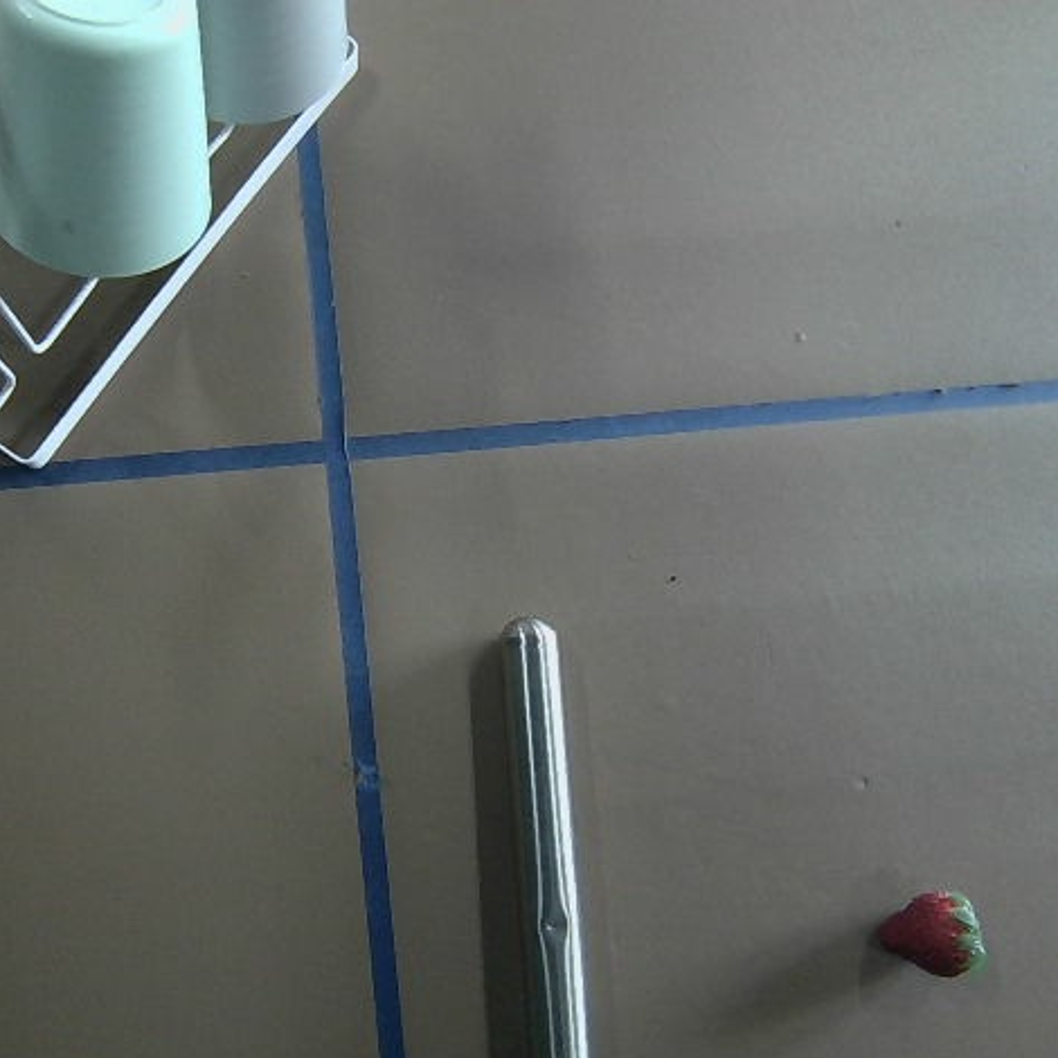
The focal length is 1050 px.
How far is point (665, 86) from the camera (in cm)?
46.5
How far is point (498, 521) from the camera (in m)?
0.437
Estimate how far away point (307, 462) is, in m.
0.435
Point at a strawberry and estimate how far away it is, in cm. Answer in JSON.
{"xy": [935, 933], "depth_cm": 40.4}
